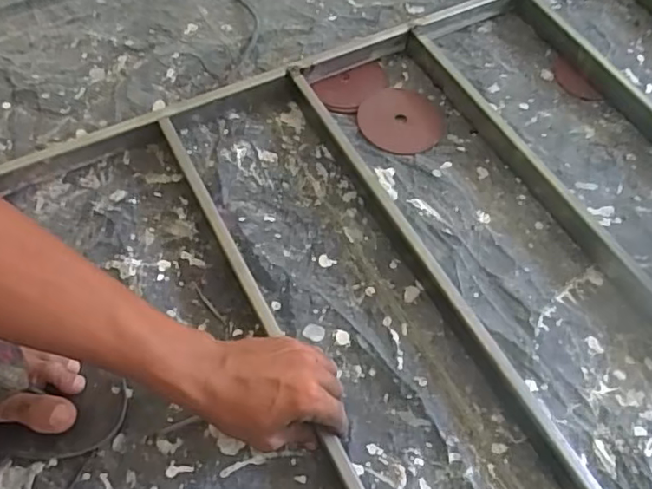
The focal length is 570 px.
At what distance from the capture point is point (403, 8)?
0.806m

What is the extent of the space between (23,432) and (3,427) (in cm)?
1.7

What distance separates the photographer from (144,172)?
65.0 centimetres

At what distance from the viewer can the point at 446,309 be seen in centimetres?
55.4

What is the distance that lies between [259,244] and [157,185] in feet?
0.467

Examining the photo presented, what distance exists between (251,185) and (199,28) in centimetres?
28.5

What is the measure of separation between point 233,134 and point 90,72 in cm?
21.7

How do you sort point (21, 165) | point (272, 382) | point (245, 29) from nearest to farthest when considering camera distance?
1. point (272, 382)
2. point (21, 165)
3. point (245, 29)

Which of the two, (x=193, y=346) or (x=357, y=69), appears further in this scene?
(x=357, y=69)

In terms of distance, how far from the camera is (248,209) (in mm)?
626

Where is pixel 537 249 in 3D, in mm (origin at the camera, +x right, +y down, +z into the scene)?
(227, 5, 605)

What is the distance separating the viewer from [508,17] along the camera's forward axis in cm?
79.2

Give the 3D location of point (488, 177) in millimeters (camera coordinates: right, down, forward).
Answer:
(188, -78, 655)

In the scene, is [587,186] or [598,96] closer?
[587,186]

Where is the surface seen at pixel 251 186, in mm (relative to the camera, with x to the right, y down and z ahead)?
(-83, -64, 643)

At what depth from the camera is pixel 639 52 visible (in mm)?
781

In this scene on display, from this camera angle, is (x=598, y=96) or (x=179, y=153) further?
(x=598, y=96)

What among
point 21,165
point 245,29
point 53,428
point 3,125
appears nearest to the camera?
point 53,428

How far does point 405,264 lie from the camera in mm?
592

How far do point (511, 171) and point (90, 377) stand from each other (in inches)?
19.39

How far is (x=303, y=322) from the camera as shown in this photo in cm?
55.3

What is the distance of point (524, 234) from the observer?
61.5 centimetres

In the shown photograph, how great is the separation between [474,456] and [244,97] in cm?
47.0
